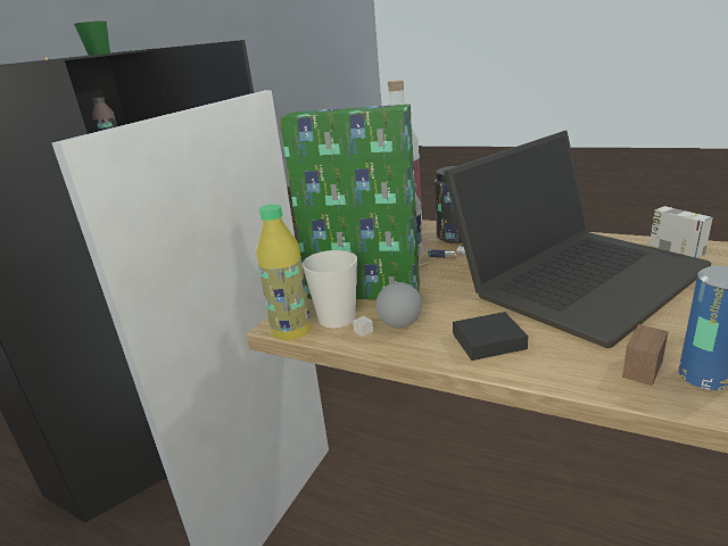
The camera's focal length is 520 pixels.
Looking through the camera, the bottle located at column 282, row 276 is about 28.3 in away.
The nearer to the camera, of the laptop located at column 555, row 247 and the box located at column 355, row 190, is the box.
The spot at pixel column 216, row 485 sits 46.8 in from the camera.
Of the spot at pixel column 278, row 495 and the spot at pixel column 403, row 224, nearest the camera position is the spot at pixel column 403, row 224.
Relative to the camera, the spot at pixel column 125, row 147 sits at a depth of 34.4 in.
